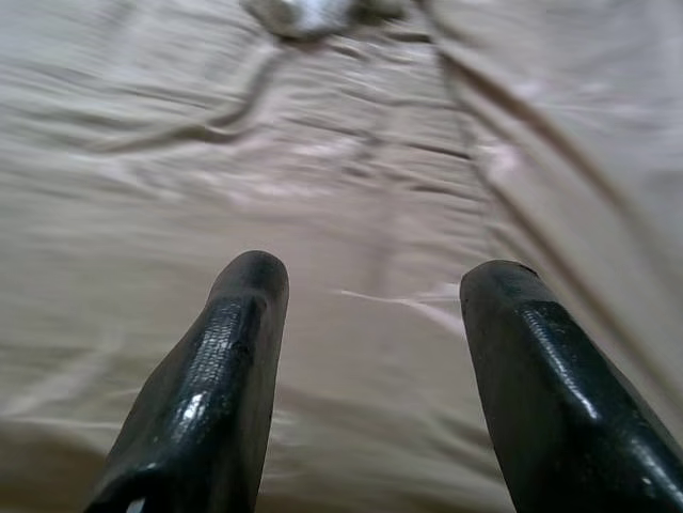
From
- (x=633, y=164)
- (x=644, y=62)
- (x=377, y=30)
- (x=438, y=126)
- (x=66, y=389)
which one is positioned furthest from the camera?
(x=377, y=30)

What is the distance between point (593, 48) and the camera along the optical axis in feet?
1.291

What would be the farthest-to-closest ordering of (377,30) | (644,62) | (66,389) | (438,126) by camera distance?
1. (377,30)
2. (438,126)
3. (644,62)
4. (66,389)

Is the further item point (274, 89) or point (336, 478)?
point (274, 89)

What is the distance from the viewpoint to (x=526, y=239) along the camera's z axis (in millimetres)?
333

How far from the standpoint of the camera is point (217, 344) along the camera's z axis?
0.063m

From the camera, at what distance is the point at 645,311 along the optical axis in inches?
9.14

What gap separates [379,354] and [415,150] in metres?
0.236

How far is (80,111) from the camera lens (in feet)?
1.283

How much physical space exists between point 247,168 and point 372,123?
0.153 meters

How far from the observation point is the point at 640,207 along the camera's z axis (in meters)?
0.277

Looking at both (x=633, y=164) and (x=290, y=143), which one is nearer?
(x=633, y=164)

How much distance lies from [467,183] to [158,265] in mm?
297

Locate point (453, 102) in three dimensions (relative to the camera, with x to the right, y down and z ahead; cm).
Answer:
(12.7, -18.1, 50.2)

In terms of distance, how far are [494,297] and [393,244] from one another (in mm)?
288

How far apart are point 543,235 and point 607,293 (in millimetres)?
74

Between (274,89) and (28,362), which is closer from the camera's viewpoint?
(28,362)

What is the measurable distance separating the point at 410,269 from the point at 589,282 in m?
0.135

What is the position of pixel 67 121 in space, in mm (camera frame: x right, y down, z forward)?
(-249, -121, 381)

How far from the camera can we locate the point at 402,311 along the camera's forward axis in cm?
33.2

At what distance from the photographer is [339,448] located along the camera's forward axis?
27.1 cm

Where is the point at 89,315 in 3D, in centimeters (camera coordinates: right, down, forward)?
(-17.3, 4.0, 28.7)

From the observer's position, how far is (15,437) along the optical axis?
0.806ft
